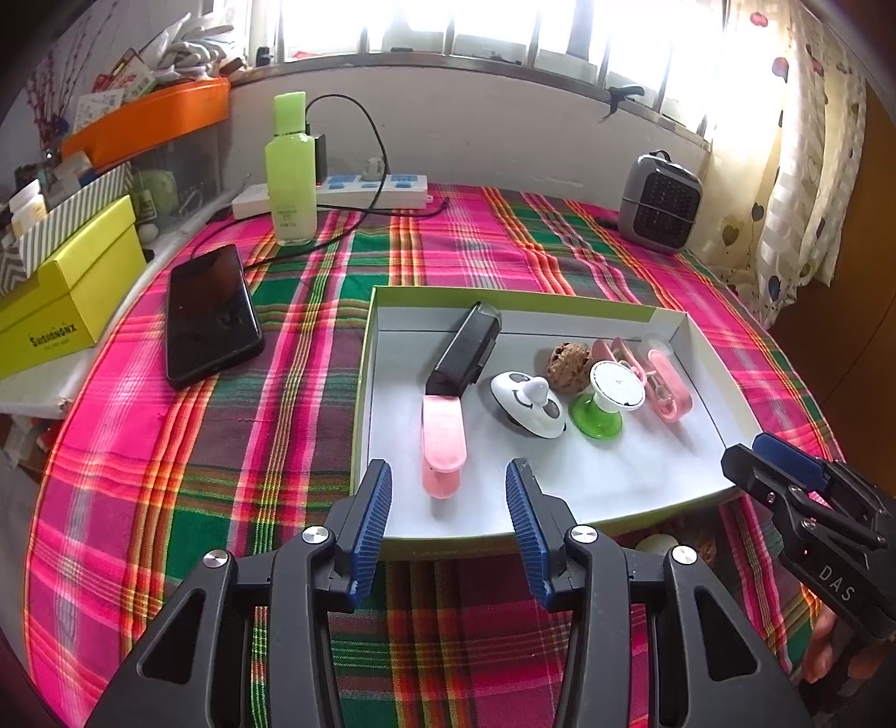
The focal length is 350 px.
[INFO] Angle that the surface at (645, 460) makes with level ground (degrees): 0
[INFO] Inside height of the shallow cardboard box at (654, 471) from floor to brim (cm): 3.1
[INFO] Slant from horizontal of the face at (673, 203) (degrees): 86
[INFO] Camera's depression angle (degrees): 46
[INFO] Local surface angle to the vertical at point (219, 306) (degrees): 87
